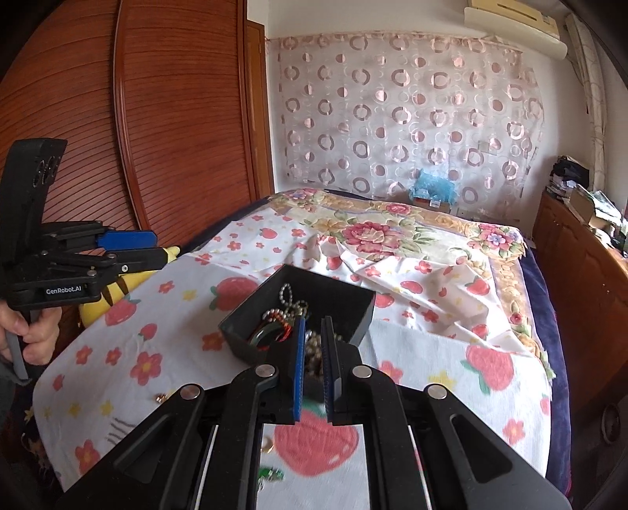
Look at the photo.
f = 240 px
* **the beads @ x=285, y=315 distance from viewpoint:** 11.7 inches
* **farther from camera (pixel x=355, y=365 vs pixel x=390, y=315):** pixel x=390, y=315
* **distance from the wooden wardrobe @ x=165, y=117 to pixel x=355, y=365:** 41.9 inches
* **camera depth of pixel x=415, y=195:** 67.6 inches
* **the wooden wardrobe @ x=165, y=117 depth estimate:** 27.4 inches
